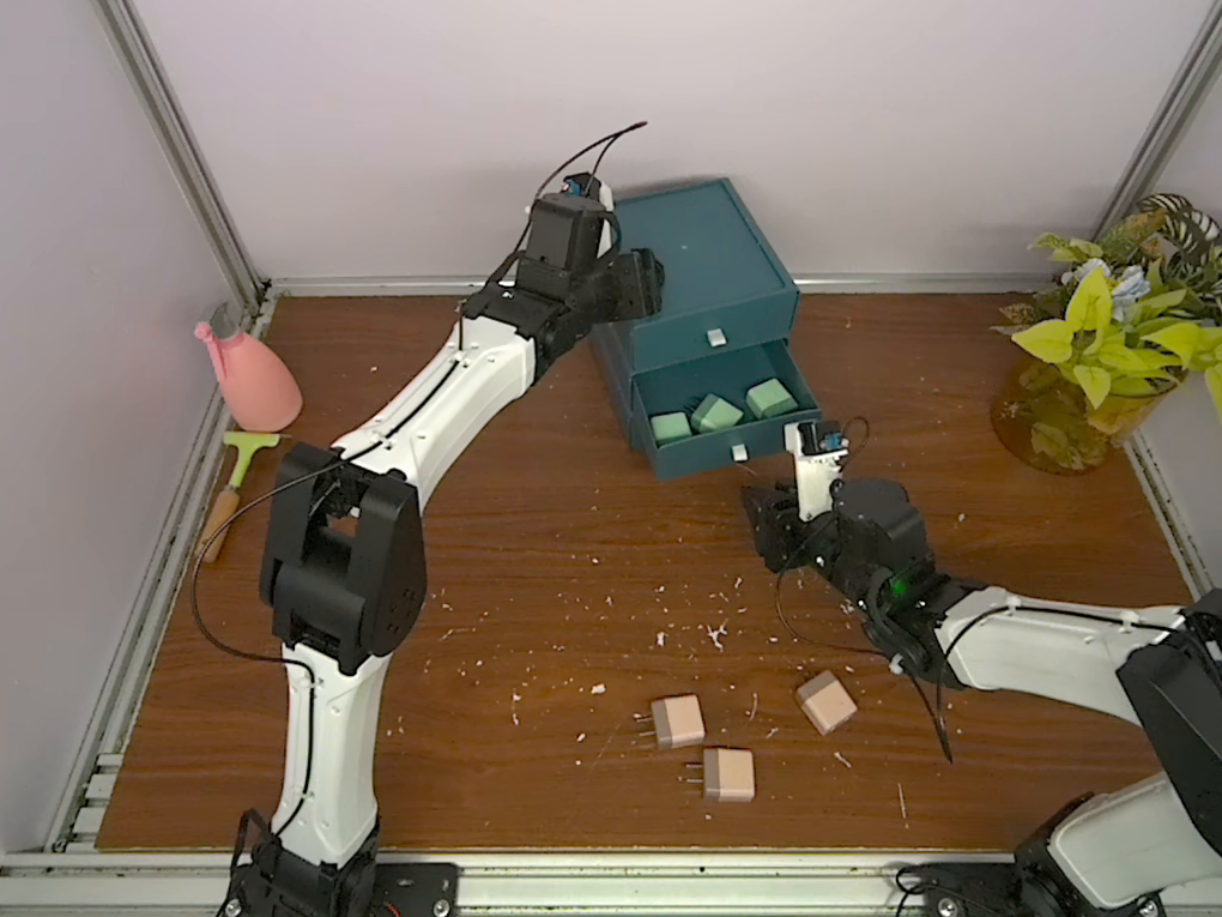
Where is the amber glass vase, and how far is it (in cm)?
(1086, 392), 80.2 cm
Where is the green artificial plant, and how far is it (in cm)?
(1172, 290), 87.1 cm
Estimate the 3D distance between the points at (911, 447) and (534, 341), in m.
0.59
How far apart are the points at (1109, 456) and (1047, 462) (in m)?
0.08
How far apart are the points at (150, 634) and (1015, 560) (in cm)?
96.0
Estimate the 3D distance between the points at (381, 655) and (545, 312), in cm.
28.5
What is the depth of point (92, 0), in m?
0.91
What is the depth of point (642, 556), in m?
0.97
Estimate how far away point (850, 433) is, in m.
0.78
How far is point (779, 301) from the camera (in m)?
0.93
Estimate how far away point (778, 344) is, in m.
0.98
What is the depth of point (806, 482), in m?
0.81
